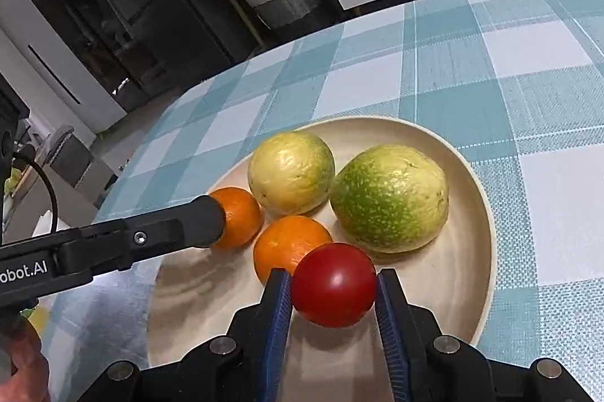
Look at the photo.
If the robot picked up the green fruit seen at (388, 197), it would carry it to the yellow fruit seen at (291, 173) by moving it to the left in the frame.
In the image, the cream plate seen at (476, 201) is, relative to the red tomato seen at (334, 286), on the right.
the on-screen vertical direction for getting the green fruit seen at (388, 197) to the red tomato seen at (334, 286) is down
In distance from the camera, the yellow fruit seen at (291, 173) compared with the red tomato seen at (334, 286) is farther.
